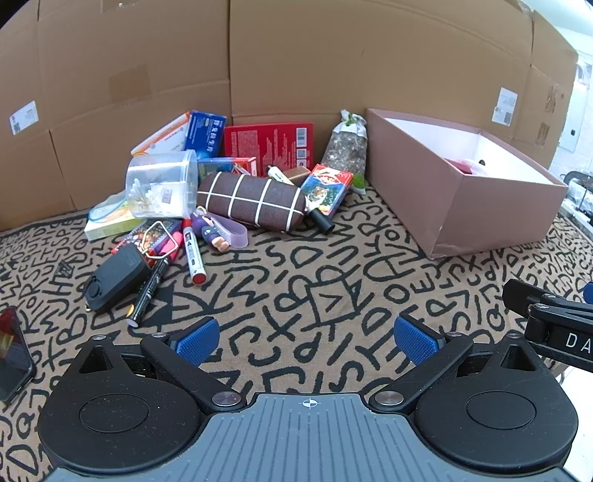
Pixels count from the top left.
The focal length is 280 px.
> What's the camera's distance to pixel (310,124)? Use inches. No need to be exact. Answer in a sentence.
Pixel (310,124) sits 16 in from the camera.
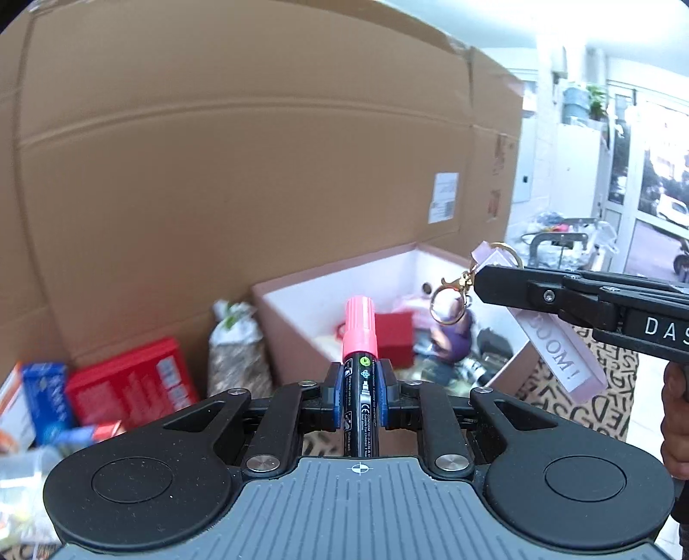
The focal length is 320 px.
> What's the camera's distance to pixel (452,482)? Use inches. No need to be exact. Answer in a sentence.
Pixel (452,482) sits 2 in from the camera.
